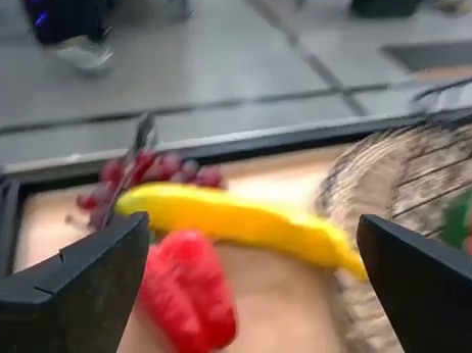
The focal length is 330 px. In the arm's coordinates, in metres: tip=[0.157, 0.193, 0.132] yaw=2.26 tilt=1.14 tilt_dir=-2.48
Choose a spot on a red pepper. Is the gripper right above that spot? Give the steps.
Red pepper: pixel (186, 247)
Spot straight below the gripper: below the image
Gap right in the image ~ -0.034 m
Gap up in the image ~ 0.056 m
Image right, in the arm's axes = (cos(yaw), sin(yaw)) = (cos(2.26), sin(2.26)) = (-0.636, 0.772)
Image up, in the arm's axes = (-sin(yaw), cos(yaw)) = (-0.772, -0.636)
Move = gap right * image right + gap up * image up = -0.034 * (-0.636, 0.772) + 0.056 * (-0.772, -0.636) = (-0.022, -0.062) m
New position = tip + move = (0.157, 0.193) + (-0.022, -0.062) = (0.135, 0.131) m
Length of the move = sqrt((-0.022)**2 + (-0.062)**2) = 0.066 m
Lined up (within 0.02 m)? 0.066 >= 0.02, so no
